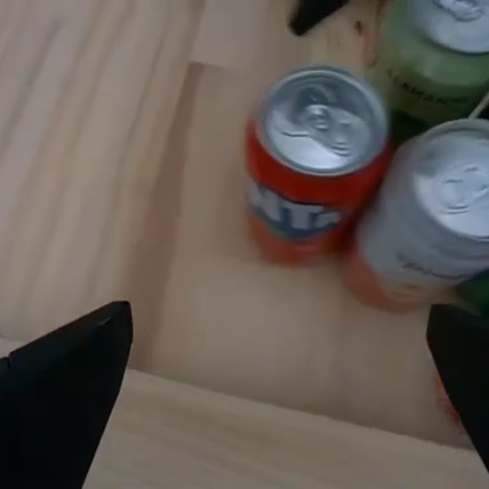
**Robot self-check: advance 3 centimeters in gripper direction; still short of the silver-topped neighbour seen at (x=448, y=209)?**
Yep.

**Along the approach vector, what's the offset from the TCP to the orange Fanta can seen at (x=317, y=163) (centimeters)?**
The orange Fanta can seen at (x=317, y=163): 8.4 centimeters.

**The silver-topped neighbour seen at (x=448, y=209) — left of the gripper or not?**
Nope.

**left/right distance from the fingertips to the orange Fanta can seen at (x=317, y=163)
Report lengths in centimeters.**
Roughly 1.9 centimeters right for the orange Fanta can seen at (x=317, y=163).

